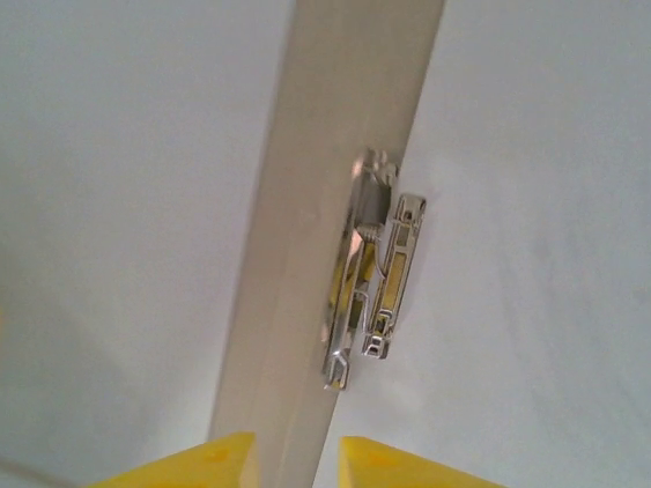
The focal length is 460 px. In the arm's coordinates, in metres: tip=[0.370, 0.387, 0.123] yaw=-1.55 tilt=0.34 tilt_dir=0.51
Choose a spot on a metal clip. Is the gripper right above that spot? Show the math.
Metal clip: pixel (371, 279)
Spot straight below the gripper: (341, 329)
Offset right in the picture ≈ 0.013 m
Offset up in the picture ≈ 0.023 m
Picture right, in the arm's axes = (cos(yaw), sin(yaw)) = (cos(-1.55), sin(-1.55)) = (0.021, -1.000)
Picture up, in the arm's axes = (-sin(yaw), cos(yaw)) = (1.000, 0.021)
Move = offset right · picture right + offset up · picture up = 0.013 · (0.021, -1.000) + 0.023 · (1.000, 0.021) = (0.023, -0.013) m
New position = tip + move = (0.370, 0.387) + (0.023, -0.013) = (0.393, 0.374) m
Length of the move = √(0.023² + (-0.013)²) = 0.026 m
Lined up (within 0.02 m)? 0.026 ≥ 0.02, so no
